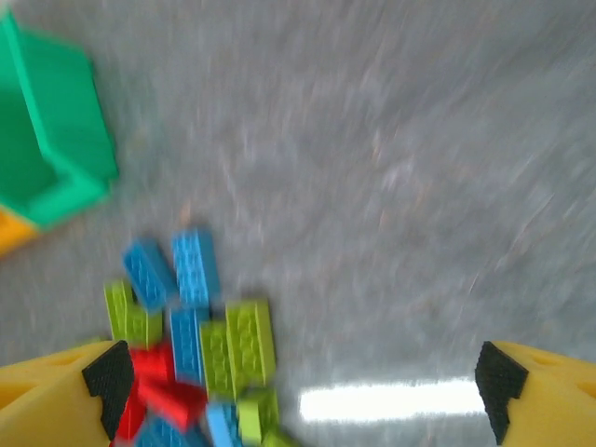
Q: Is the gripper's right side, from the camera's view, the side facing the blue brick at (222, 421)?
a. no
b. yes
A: a
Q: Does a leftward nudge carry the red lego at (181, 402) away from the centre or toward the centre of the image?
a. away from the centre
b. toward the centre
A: a
